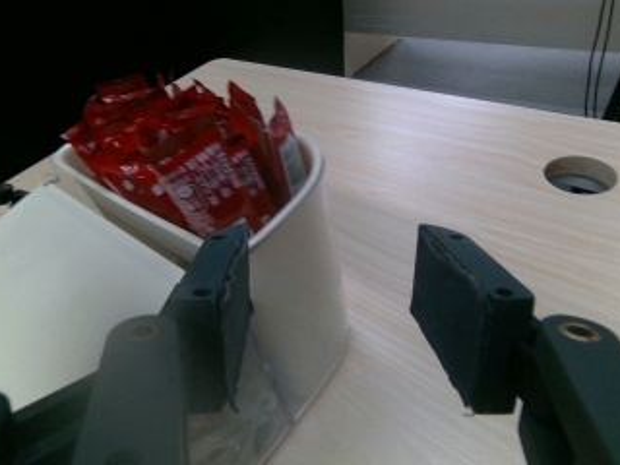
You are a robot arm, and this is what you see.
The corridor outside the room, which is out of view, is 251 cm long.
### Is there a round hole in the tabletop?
Yes, there is a round hole in the tabletop.

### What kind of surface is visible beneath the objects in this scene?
The objects are on a light-coloured tabletop with a wood-grain appearance.

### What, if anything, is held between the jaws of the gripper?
Nothing is held between the jaws of the gripper.

### The white container seen at (303, 281) or the red sachets seen at (186, 165): which one is nearer the camera?
the red sachets

### What is the Euclidean distance between the spot at pixel (175, 177) and the red sachets seen at (186, 165)?
6 mm

### What's the distance from my viewpoint to the spot at pixel (206, 117)?
189 mm

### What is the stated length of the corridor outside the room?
The stated length of the corridor is 251 cm.

### Can you see whether the spot at pixel (175, 177) or the spot at pixel (423, 64) is farther from the camera?
the spot at pixel (423, 64)

